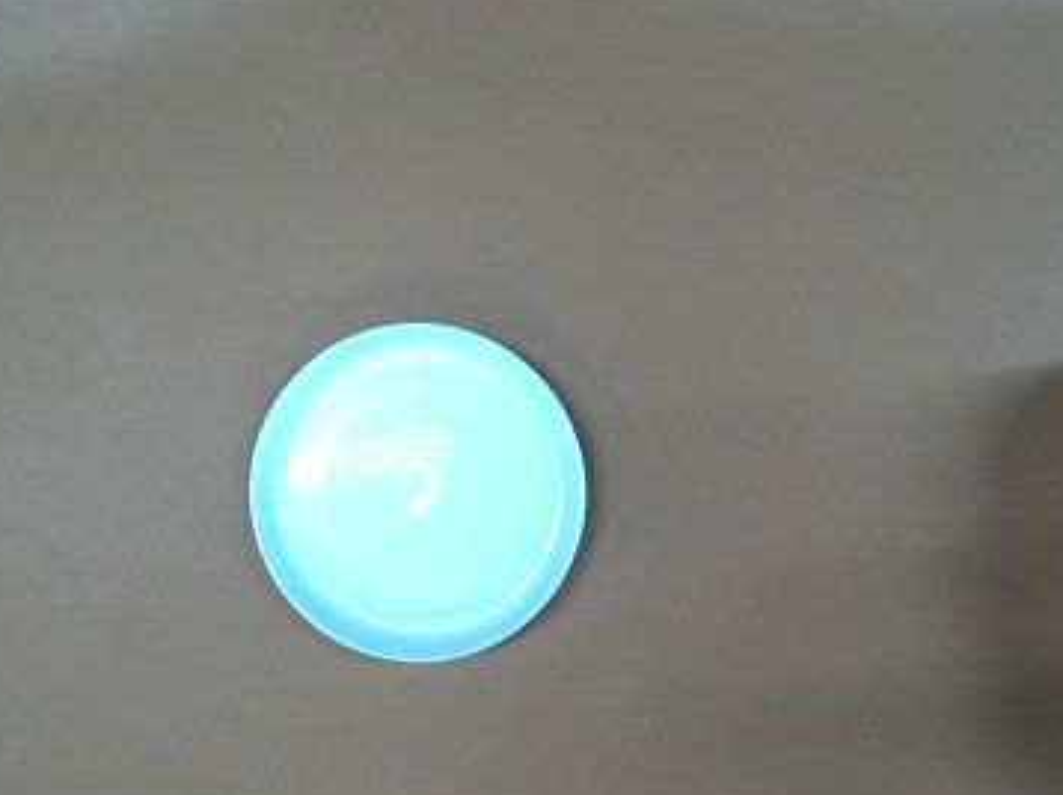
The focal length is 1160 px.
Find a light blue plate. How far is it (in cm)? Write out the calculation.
Position in the image: (417, 470)
Opposite edges: (417, 324), (417, 660)
Size in pixels = 660 − 324 = 336 px
True size ≈ 18.4 cm
Distance = focal length × true size ÷ size in pixels = 1160 × 18.4 ÷ 336 = 63.5 cm
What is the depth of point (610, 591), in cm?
64.7
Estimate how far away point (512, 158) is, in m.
0.64
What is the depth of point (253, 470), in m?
0.63
